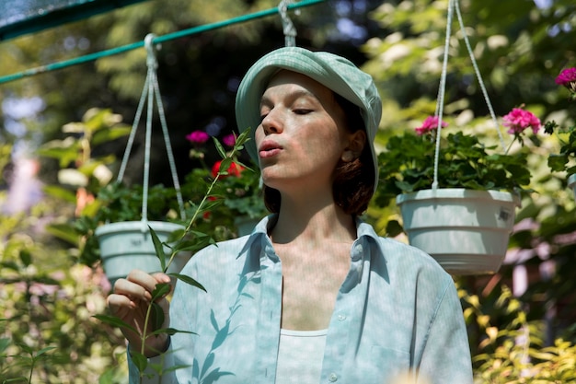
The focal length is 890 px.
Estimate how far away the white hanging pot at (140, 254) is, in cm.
242.2
